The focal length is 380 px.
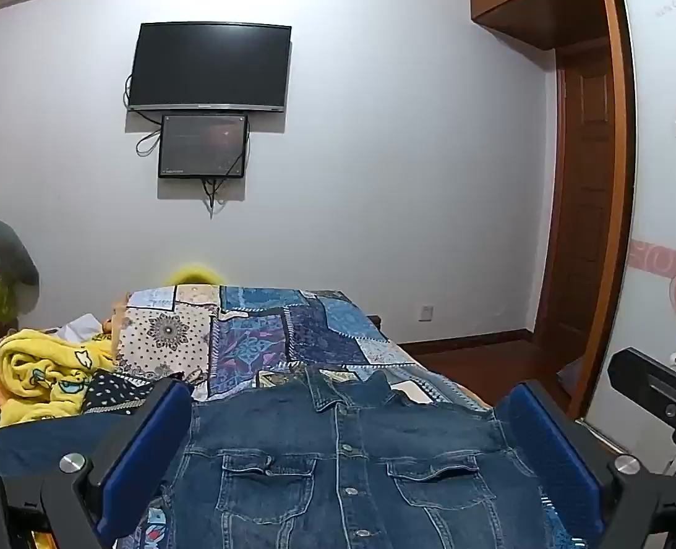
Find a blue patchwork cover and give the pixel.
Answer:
(287,340)

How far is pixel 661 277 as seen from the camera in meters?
0.946

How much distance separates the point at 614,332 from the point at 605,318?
7.7cm

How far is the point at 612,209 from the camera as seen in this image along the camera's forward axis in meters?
1.107

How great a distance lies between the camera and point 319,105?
1.707 meters

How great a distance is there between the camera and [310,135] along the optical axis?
173.3cm

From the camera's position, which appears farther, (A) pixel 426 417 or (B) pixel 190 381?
(B) pixel 190 381

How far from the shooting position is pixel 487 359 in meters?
2.130

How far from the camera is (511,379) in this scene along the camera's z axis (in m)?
1.876

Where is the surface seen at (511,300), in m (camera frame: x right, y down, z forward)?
(1.161, 0.172, 2.359)

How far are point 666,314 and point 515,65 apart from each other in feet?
5.957

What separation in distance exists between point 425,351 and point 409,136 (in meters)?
1.241

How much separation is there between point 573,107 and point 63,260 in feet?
9.886

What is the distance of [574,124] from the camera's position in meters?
1.912

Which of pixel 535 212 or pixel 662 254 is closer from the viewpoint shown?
pixel 662 254

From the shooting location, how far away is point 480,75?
1.916 m

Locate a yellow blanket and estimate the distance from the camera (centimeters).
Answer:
(39,378), 52.3 centimeters

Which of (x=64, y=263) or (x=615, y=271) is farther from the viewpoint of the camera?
(x=64, y=263)

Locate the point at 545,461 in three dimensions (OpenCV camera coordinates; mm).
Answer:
(60, 55, 89)

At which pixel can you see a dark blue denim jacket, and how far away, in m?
(349, 501), 0.388 m
